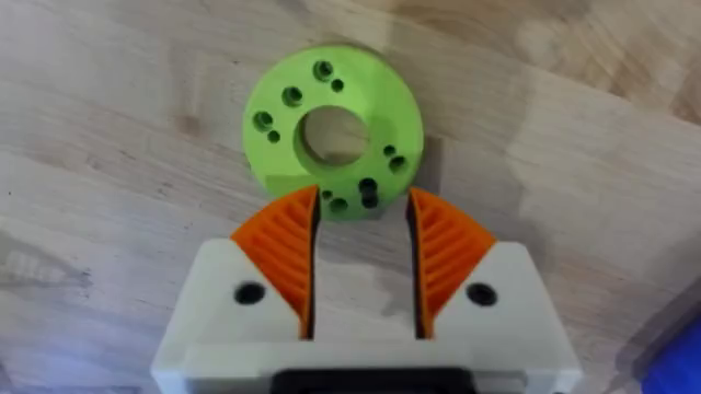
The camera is 21.0cm above the table.
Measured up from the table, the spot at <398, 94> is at 1.8cm.
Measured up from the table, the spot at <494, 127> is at 0.0cm.
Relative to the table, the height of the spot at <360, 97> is 1.9cm.
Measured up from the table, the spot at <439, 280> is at 11.5cm.
